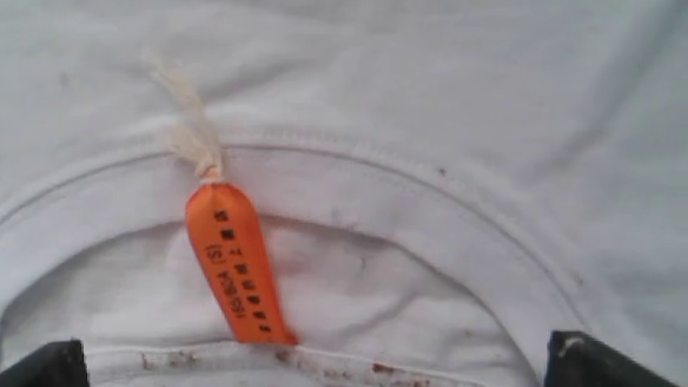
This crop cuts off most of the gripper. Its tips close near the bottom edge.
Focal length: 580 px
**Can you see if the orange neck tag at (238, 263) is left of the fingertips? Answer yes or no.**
Yes

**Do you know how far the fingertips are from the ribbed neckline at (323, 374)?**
4.2 cm in a straight line.

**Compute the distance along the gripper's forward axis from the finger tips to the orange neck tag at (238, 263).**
The orange neck tag at (238, 263): 2.4 cm.

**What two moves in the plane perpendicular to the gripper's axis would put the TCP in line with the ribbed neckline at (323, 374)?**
It's 0.2 cm right and 2.4 cm down in the gripper's frame.

